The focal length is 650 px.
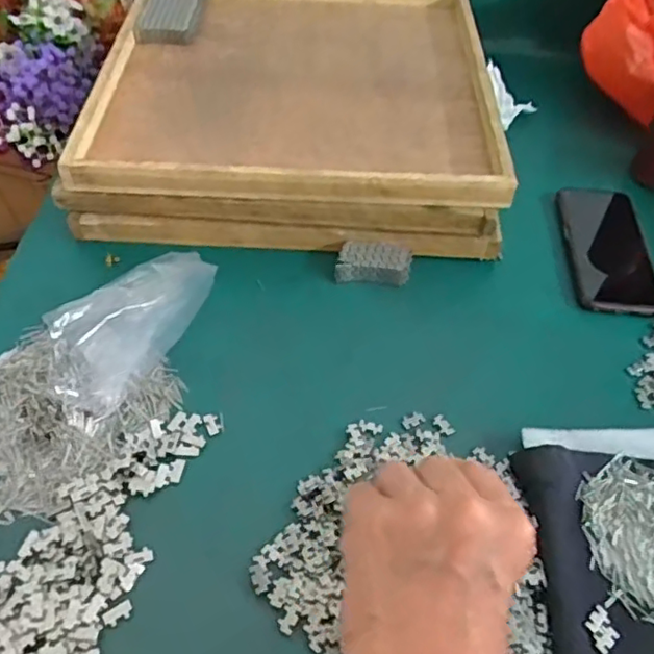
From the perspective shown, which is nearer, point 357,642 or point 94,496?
point 357,642

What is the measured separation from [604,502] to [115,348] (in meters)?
0.372

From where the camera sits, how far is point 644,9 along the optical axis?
0.712 m

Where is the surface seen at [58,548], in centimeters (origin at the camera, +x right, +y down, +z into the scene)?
(-17.1, 14.1, 41.7)

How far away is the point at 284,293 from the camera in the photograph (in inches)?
22.67

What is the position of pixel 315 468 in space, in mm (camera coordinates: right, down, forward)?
(-9, 102, 472)

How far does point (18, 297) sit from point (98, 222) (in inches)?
3.80

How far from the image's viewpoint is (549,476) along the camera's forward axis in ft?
1.483

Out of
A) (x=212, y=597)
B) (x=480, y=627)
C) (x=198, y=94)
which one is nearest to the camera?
(x=480, y=627)

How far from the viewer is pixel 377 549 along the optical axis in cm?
27.5

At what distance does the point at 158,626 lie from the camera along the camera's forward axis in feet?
1.310

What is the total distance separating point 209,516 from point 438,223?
317 millimetres

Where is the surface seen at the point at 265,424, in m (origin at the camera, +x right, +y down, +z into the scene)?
(-0.047, 0.074, 0.497)

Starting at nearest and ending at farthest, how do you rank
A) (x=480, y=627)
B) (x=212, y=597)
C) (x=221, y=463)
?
(x=480, y=627) < (x=212, y=597) < (x=221, y=463)

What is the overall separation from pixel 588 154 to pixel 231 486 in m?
0.555

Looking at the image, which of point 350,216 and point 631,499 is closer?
point 631,499

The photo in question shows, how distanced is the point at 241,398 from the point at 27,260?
251 mm

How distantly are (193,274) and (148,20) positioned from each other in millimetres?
361

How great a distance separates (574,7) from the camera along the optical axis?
76.2 cm

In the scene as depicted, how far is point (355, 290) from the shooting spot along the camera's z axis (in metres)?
0.581

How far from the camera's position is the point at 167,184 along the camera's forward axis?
1.866 feet

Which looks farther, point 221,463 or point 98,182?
point 98,182

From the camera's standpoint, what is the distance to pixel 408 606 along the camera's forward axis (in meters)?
0.263
